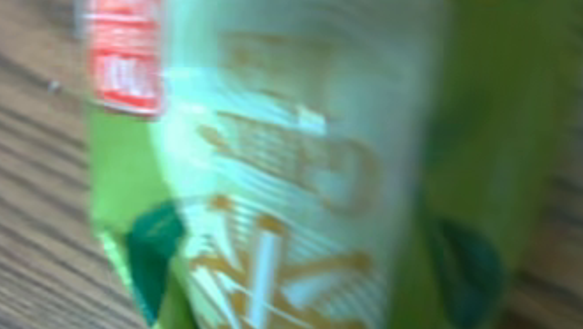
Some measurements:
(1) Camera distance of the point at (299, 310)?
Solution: 64 millimetres
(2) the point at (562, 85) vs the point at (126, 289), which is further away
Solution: the point at (126, 289)
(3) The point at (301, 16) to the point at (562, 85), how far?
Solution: 46 millimetres
